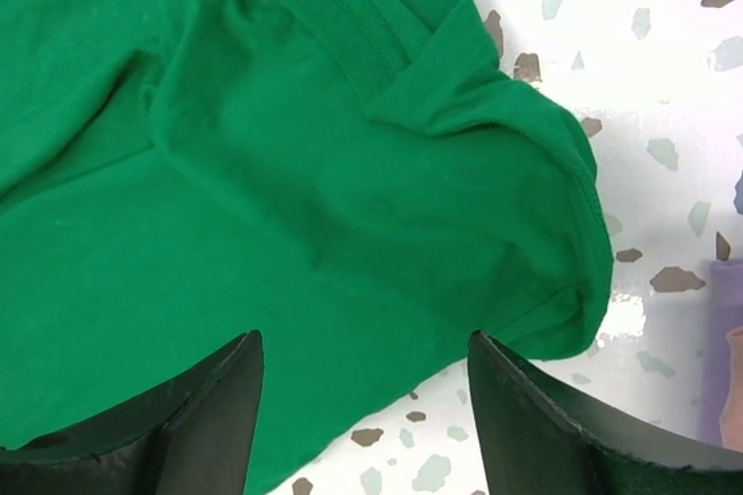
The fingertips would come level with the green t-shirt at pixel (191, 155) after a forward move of 13 cm.
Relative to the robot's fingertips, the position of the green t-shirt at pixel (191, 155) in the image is higher.
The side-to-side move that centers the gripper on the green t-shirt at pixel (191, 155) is 8 cm left.
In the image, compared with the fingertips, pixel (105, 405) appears lower.
